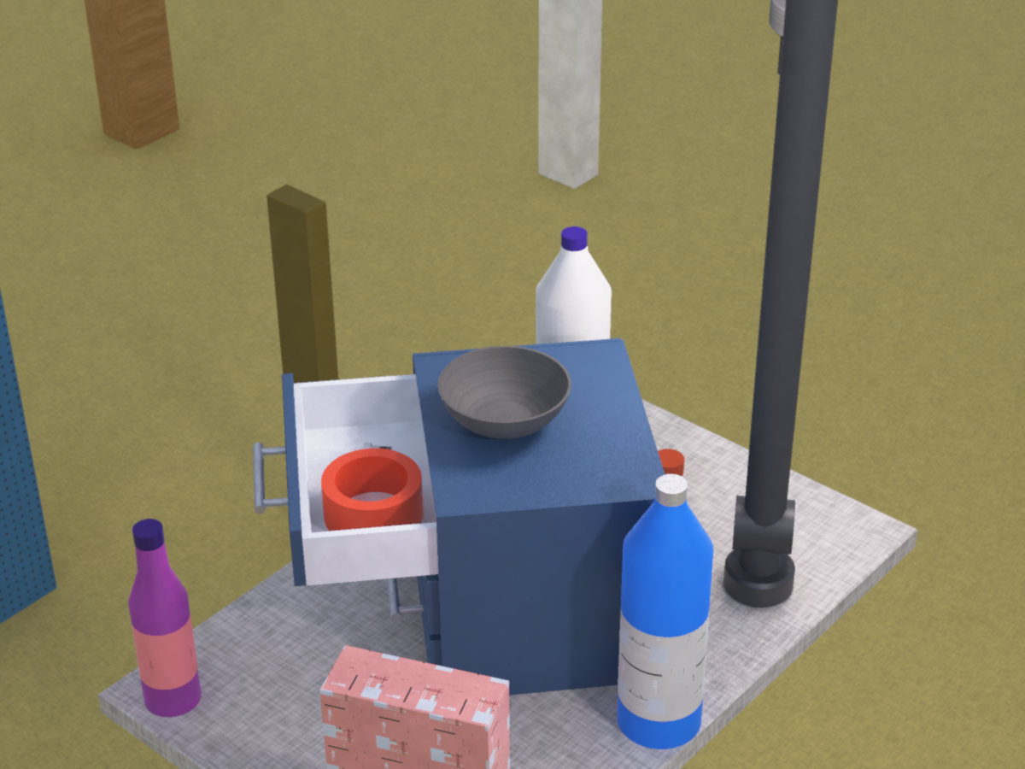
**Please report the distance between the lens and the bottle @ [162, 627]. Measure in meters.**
Roughly 1.93 metres from the viewpoint.

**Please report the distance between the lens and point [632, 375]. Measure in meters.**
Roughly 2.08 metres from the viewpoint.

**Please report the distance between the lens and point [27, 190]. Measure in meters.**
Roughly 4.67 metres from the viewpoint.

